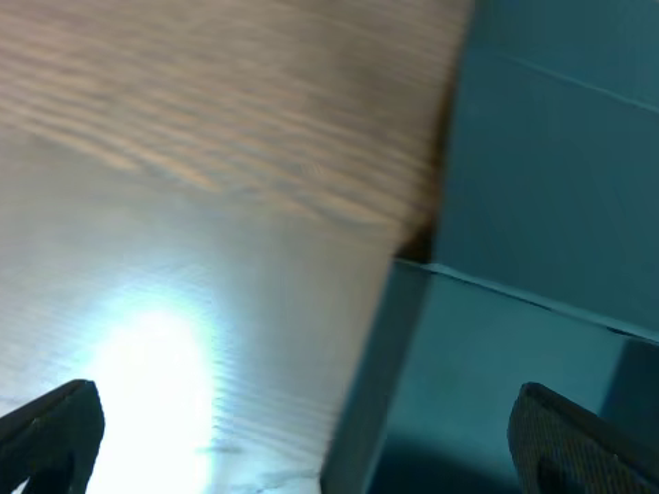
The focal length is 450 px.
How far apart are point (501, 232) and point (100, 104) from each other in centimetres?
27.9

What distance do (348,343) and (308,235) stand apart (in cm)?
8.7

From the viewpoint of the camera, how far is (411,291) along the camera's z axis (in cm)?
28.4

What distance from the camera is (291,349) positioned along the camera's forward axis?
0.331 metres

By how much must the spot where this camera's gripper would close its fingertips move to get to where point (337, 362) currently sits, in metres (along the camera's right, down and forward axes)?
(0.012, 0.053, 0.241)

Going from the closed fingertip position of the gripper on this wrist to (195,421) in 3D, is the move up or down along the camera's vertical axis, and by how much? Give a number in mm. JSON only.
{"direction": "down", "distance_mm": 97}

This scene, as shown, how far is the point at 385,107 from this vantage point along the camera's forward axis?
0.327m

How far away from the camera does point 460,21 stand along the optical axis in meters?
0.329

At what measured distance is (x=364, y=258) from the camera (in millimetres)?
333

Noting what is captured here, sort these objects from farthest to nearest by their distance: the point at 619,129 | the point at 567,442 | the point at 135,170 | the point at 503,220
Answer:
1. the point at 619,129
2. the point at 135,170
3. the point at 503,220
4. the point at 567,442

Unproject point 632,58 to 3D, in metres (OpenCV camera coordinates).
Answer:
(0.226, -0.142, 0.346)

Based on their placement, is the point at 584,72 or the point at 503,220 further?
the point at 584,72

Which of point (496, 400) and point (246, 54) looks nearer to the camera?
point (246, 54)

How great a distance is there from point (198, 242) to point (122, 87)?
0.395 feet

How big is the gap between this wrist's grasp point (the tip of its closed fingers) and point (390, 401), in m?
0.183

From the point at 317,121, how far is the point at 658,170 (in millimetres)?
242

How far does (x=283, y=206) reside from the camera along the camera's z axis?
323mm

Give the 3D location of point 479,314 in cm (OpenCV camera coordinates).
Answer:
(11.4, 5.2, 34.6)

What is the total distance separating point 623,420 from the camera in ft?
1.113

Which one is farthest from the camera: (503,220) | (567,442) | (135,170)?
(135,170)

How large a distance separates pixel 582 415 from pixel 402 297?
0.723 feet

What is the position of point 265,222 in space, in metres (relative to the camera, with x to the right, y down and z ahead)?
(-0.047, -0.017, 0.322)

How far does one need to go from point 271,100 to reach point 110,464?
29.3 cm

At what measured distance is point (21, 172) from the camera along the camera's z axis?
29.8 cm

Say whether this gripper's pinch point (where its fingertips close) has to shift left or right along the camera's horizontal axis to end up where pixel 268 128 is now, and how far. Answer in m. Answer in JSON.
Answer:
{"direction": "left", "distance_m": 0.037}

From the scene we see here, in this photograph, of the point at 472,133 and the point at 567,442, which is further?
the point at 472,133

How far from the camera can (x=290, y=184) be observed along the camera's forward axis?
0.322 m
